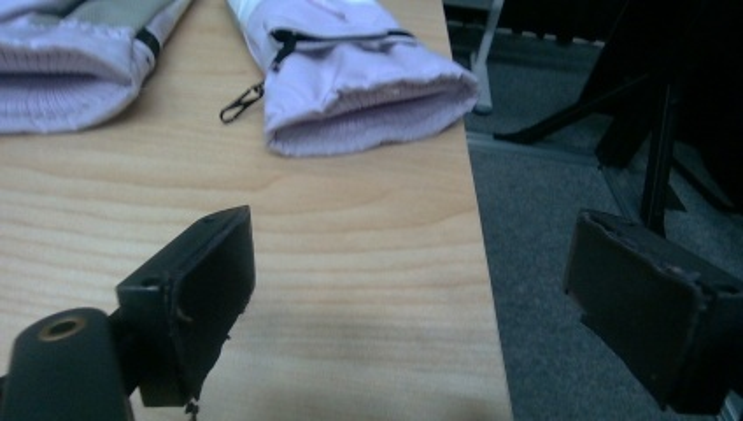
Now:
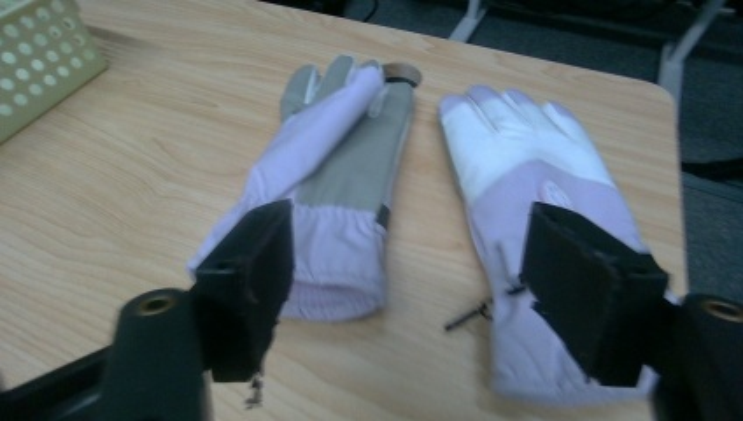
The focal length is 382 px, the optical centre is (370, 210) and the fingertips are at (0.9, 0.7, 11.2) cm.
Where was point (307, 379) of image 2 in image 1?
[36, 179]
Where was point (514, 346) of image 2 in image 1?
[280, 89]
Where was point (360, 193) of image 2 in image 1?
[116, 17]
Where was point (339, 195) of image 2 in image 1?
[88, 19]
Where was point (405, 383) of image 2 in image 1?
[171, 163]
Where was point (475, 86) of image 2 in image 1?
out of view
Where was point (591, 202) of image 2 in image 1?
[356, 10]
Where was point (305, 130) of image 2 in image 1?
out of view
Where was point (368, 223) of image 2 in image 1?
[123, 34]
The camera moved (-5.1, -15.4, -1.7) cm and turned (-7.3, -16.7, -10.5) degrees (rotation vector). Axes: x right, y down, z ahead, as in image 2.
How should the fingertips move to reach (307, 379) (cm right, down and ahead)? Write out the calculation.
Match in image 1: (36, 179)
Lens distortion: small
Corrected for the turn = (36, 179) rotated by (7.3, 16.7, 10.5) degrees = (203, 96)
Parallax in y = 96 - 379 = -283 px
Pixels from centre = 96 - 210 = -114 px
Depth = (focal length × move down - pixels from centre × move ahead) / parallax = (382 × (-15.4) - (-114) × (-1.7)) / (-283) = (-5882.8 - 193.8) / (-283) = -6076.6 / (-283) = 21.5 cm
Right of the camera ≈ -3.6 cm
Down from the camera ≈ 9.6 cm
Offset = (right, down, depth) - fingertips = (-3.6, 9.6, 21.5) - (0.9, 0.7, 11.2) = (-4.5, 8.9, 10.3) cm
Would the fingertips close on that exact spot? no
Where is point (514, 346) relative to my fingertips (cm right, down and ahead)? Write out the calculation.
Match in image 1: (280, 89)
Lens distortion: small
Corrected for the turn = (280, 89) rotated by (7.3, 16.7, 10.5) degrees = (420, 31)
Parallax in y = 31 - 346 = -315 px
Pixels from centre = 31 - 210 = -179 px
Depth = (focal length × move down - pixels from centre × move ahead) / parallax = (382 × (-15.4) - (-179) × (-1.7)) / (-315) = (-5882.8 - 304.3) / (-315) = -6187.1 / (-315) = 19.6 cm
Right of the camera = (x - centre x) × depth / focal length = (514 - 370) × 19.6 / 382 = 7.4 cm
Down from the camera = (y - centre y) × depth / focal length = (346 - 210) × 19.6 / 382 = 7.0 cm
Offset = (right, down, depth) - fingertips = (7.4, 7.0, 19.6) - (0.9, 0.7, 11.2) = (6.5, 6.3, 8.4) cm
Would the fingertips close on that exact spot? no
